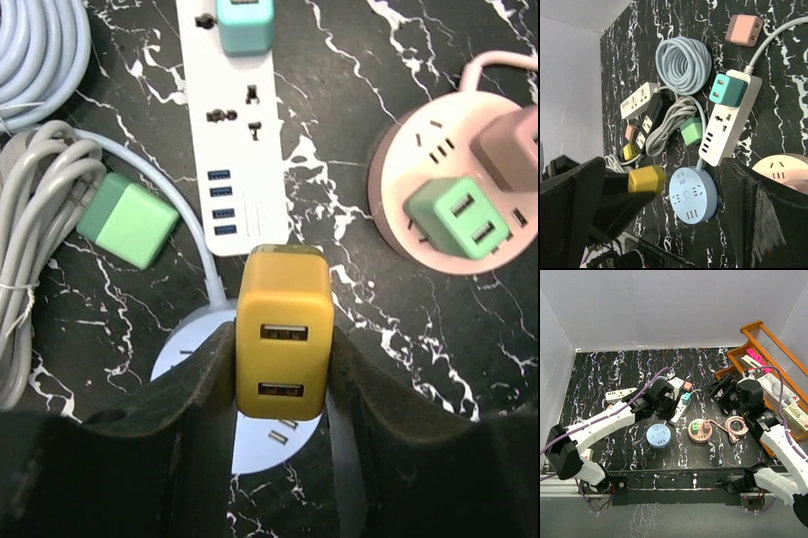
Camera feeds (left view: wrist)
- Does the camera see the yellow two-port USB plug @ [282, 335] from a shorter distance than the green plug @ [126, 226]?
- yes
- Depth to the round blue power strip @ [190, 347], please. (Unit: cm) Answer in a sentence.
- The camera sees the round blue power strip @ [190, 347] at a depth of 11.3 centimeters.
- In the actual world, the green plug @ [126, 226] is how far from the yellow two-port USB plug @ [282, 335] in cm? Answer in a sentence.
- The yellow two-port USB plug @ [282, 335] lies at a distance from the green plug @ [126, 226] of about 16.8 centimeters.
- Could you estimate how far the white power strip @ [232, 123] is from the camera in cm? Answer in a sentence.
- The white power strip @ [232, 123] is at a depth of 24.5 centimeters.
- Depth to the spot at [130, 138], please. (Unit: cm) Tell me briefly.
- The spot at [130, 138] is at a depth of 27.3 centimeters.
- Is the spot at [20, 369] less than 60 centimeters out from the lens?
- yes
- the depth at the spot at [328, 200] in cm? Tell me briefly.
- The spot at [328, 200] is at a depth of 28.3 centimeters.
